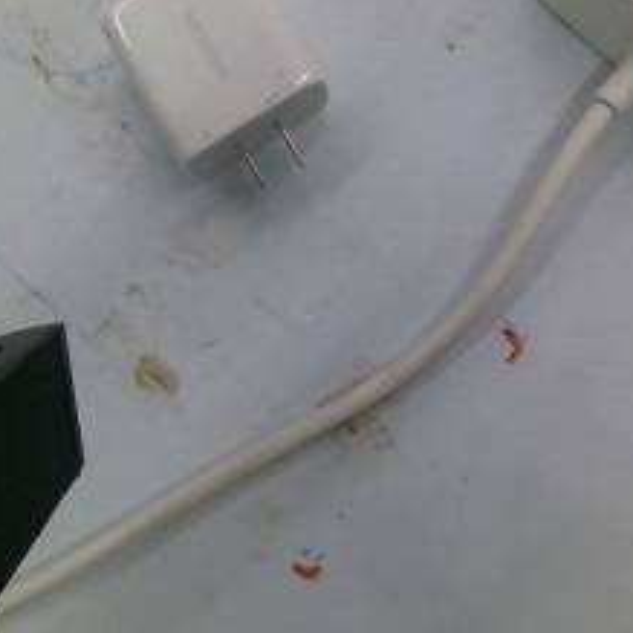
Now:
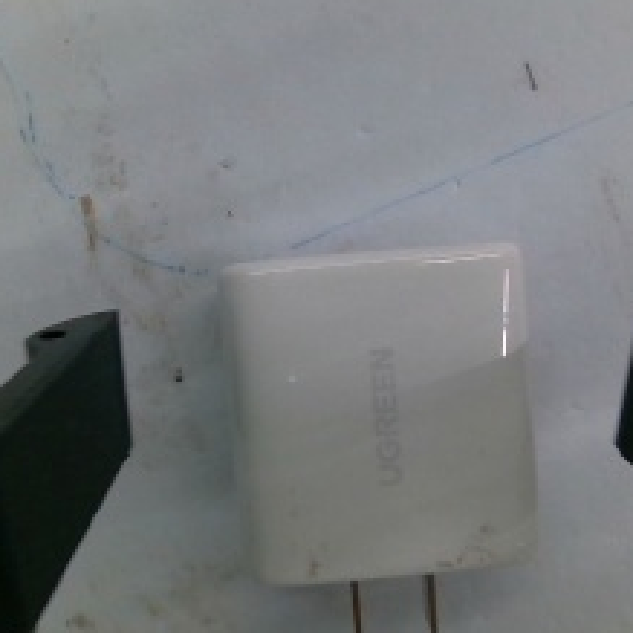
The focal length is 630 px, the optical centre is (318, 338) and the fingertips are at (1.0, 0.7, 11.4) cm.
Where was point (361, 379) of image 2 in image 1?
[184, 30]
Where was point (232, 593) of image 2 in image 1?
[207, 231]
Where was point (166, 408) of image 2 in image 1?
[125, 146]
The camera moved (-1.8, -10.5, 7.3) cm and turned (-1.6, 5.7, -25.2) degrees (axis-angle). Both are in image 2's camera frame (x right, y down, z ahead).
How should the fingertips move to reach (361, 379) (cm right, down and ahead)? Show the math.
Match in image 1: (184, 30)
Lens distortion: small
With the camera's turn undone = (184, 30) rotated by (1.6, -5.7, 25.2) degrees = (271, -39)
Disparity in y = -39 − 379 = -418 px
Pixels from centre = -39 − 338 = -377 px
Depth = (focal length × move down − pixels from centre × move ahead) ÷ disparity = (630 × (-10.5) − (-377) × 7.3) ÷ (-418) = (-6615 − (-2752.1)) ÷ (-418) = -3862.9 ÷ (-418) = 9.2 cm
Right of the camera = (x − centre x) × depth ÷ focal length = (361 − 318) × 9.2 ÷ 630 = 0.6 cm
Down from the camera = (y − centre y) × depth ÷ focal length = (379 − 338) × 9.2 ÷ 630 = 0.6 cm
From the fingertips = (right, down, depth) − fingertips = (0.6, 0.6, 9.2) − (1.0, 0.7, 11.4) = (-0.4, -0.1, -2.2) cm
Would closing now pinch that exact spot? yes
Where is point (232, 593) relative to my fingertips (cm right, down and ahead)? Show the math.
Match in image 1: (207, 231)
Lens distortion: small
With the camera's turn undone = (207, 231) rotated by (1.6, -5.7, 25.2) degrees = (204, 159)
Disparity in y = 159 − 593 = -434 px
Pixels from centre = 159 − 338 = -179 px
Depth = (focal length × move down − pixels from centre × move ahead) ÷ disparity = (630 × (-10.5) − (-179) × 7.3) ÷ (-434) = (-6615 − (-1306.7)) ÷ (-434) = -5308.3 ÷ (-434) = 12.2 cm
Right of the camera = (x − centre x) × depth ÷ focal length = (232 − 318) × 12.2 ÷ 630 = -1.7 cm
Down from the camera = (y − centre y) × depth ÷ focal length = (593 − 338) × 12.2 ÷ 630 = 4.9 cm
From the fingertips = (right, down, depth) − fingertips = (-1.7, 4.9, 12.2) − (1.0, 0.7, 11.4) = (-2.7, 4.2, 0.8) cm
Would closing now pinch that exact spot? no
